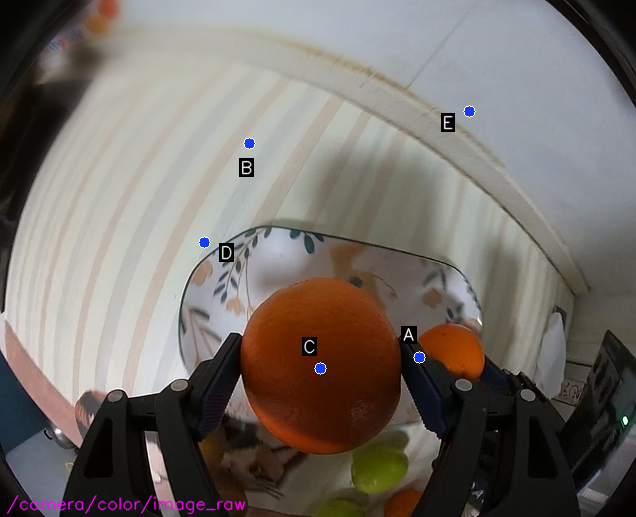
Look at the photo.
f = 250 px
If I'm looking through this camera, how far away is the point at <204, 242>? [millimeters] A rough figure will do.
roughly 187 millimetres
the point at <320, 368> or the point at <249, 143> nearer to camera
the point at <320, 368>
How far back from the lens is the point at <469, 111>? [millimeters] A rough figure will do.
roughly 171 millimetres
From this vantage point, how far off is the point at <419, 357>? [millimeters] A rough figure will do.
roughly 89 millimetres
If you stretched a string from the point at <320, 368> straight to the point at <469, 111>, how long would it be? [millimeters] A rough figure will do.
roughly 260 millimetres
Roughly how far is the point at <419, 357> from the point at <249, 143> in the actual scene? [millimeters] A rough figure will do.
roughly 217 millimetres
